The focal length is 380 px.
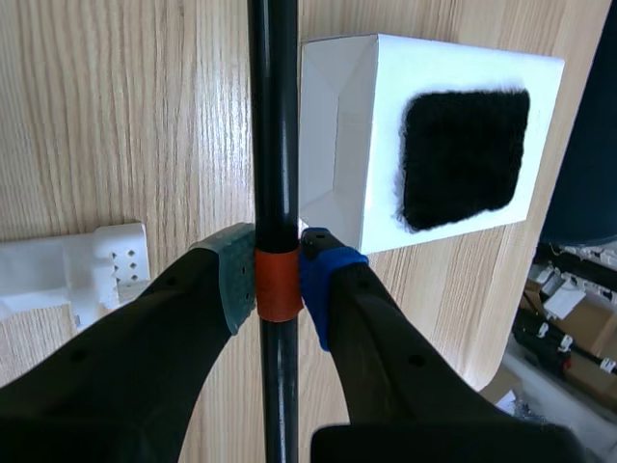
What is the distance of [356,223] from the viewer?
0.685ft

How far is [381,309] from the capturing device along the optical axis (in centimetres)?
7.9

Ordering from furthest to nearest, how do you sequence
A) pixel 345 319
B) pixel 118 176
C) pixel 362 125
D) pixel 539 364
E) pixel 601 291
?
pixel 539 364
pixel 601 291
pixel 118 176
pixel 362 125
pixel 345 319

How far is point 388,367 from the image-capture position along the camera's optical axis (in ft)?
0.209

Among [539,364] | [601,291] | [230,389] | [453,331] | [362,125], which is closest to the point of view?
[362,125]

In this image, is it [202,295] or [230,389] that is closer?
[202,295]

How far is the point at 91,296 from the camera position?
17.3 cm

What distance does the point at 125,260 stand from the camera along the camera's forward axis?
207mm

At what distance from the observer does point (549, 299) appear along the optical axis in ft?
5.219

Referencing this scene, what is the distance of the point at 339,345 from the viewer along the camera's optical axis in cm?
9.2

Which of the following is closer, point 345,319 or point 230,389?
point 345,319

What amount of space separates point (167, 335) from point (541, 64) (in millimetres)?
260

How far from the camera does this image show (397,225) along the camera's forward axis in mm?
214

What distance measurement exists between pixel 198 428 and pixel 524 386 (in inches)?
83.82

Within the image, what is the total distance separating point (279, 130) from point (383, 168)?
0.107 m

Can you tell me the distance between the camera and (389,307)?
8.0 cm

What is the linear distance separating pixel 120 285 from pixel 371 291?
0.172m

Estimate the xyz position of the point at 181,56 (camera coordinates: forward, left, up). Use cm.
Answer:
(20.5, 7.3, 9.5)

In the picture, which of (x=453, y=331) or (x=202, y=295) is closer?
(x=202, y=295)

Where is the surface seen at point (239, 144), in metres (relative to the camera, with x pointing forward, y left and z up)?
(0.238, 0.047, 0.054)

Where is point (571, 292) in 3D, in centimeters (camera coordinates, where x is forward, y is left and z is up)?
(155.6, -107.1, -26.5)

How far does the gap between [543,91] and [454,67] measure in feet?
0.271

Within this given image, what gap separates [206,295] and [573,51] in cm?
42.4
